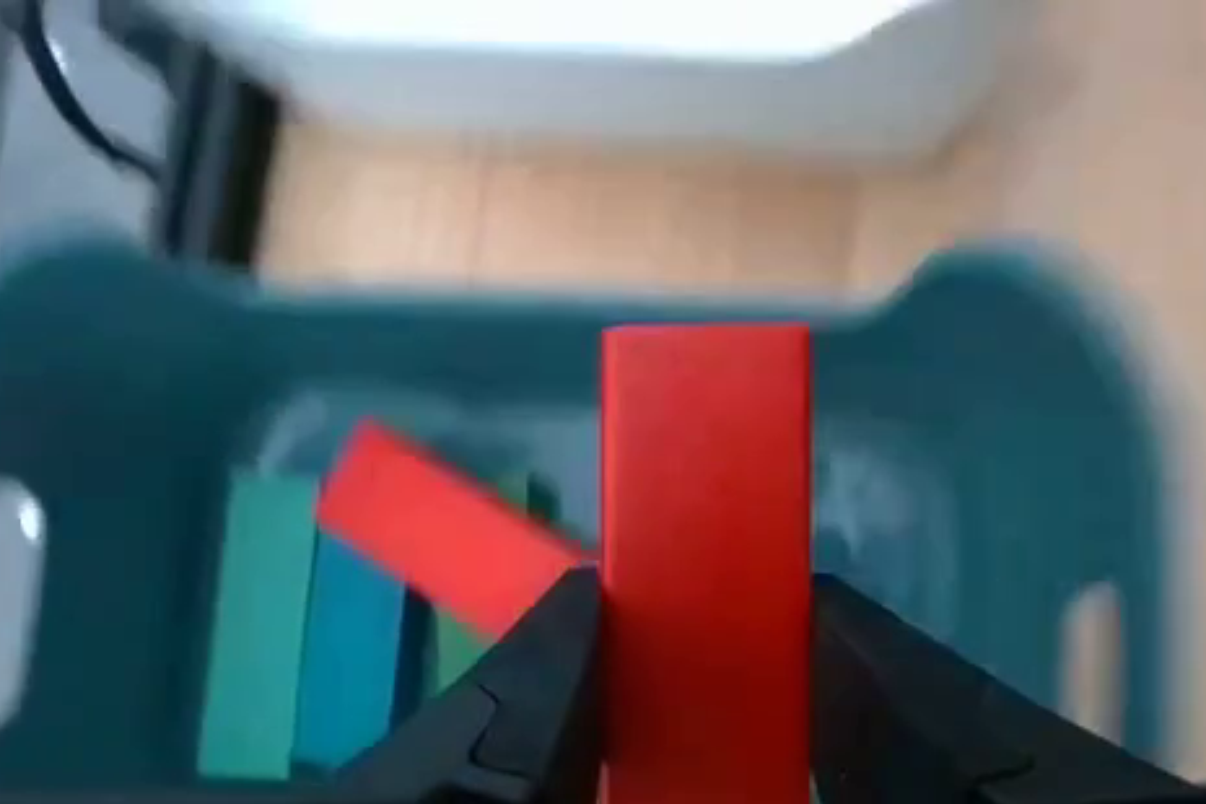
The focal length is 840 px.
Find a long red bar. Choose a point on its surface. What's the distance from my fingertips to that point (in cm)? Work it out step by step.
Where the fingertips would meet: at (707, 622), depth ≈ 11.0 cm
Long red bar: at (701, 548), depth ≈ 9.2 cm
Ahead = object depth − fingertip depth = 9.2 − 11.0 = -1.8 cm
Right of the fingertips ≈ -0.2 cm
Down from the fingertips ≈ -1.1 cm
Straight-line distance = √(ahead² + right² + down²) = √((-1.8)² + (-0.2)² + (-1.1)²) = 2.1 cm
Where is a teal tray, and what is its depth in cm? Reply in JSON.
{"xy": [81, 366], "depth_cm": 16.6}
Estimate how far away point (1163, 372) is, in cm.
18.1
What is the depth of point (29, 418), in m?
0.161
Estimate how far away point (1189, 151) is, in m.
0.184
